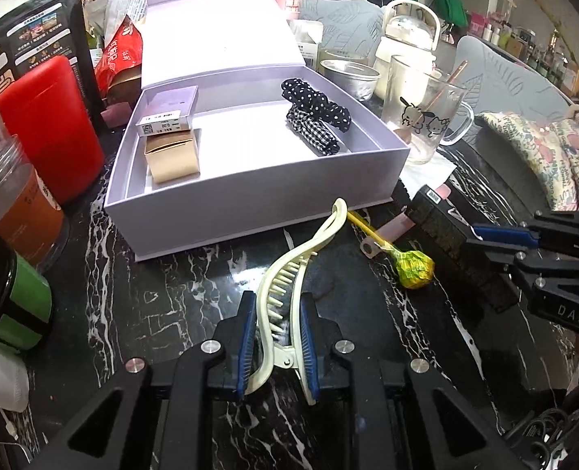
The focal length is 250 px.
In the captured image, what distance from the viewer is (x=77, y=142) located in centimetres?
17.1

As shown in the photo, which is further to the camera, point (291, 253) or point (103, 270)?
point (103, 270)

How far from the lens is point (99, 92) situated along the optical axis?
23.8cm

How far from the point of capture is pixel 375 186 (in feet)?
0.623

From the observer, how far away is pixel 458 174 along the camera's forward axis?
257 millimetres

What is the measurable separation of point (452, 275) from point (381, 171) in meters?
0.103

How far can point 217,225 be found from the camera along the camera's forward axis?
0.541 ft

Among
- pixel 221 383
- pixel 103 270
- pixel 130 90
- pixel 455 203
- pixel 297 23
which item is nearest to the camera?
pixel 221 383

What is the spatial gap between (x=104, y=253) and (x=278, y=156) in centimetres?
18.3

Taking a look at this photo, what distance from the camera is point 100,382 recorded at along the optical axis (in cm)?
10.5

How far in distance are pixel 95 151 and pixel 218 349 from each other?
26.4 centimetres

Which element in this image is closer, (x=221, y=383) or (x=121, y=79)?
(x=221, y=383)

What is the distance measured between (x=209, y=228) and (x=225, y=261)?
0.084 ft

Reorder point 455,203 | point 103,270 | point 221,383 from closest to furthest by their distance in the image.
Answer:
point 221,383
point 103,270
point 455,203

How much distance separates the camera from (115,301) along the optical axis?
5.56 inches

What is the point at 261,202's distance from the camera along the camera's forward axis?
0.532 ft

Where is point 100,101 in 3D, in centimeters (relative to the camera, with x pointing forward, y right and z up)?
(24.5, -27.1, 19.7)

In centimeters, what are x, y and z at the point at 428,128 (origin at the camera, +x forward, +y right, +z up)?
(20.4, 14.0, 10.5)

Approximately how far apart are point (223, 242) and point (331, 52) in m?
0.480

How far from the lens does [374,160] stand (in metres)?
0.166

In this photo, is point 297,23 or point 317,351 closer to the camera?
point 317,351

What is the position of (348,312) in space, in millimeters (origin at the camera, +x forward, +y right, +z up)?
(152, 38, -50)

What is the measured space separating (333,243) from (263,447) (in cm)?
14.5
